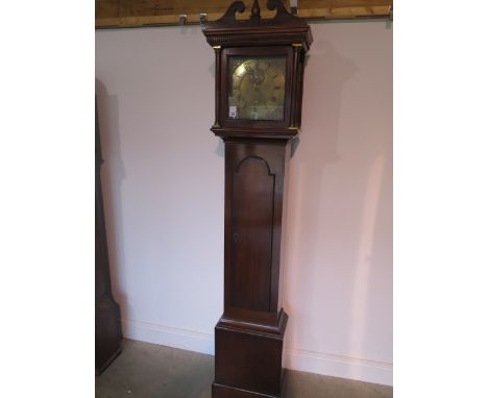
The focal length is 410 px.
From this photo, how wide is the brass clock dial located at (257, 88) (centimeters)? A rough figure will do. Probably around 29 centimeters.
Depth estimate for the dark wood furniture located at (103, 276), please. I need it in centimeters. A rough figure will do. Roughly 239 centimeters.
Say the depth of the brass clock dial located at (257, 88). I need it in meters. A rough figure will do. I'd say 1.85 meters.
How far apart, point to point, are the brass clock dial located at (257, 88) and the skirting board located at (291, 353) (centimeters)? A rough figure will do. 148 centimeters
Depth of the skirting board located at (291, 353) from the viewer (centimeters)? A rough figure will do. The skirting board located at (291, 353) sits about 232 centimeters away.
